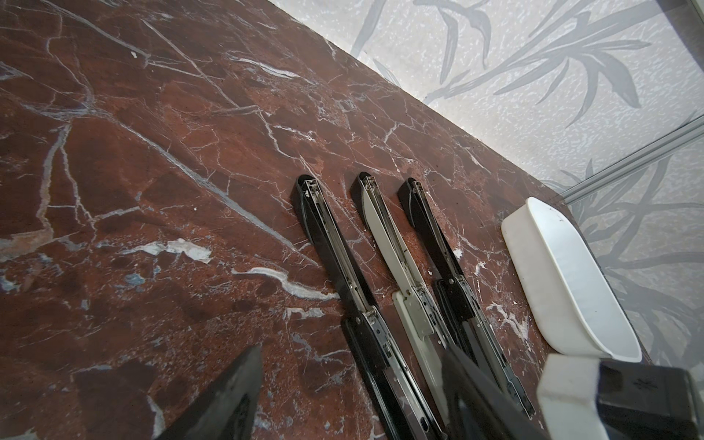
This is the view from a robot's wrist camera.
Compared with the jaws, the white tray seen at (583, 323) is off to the right.
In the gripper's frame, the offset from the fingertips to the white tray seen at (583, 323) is 30.4 cm to the right, 16.8 cm down and 16.4 cm forward.
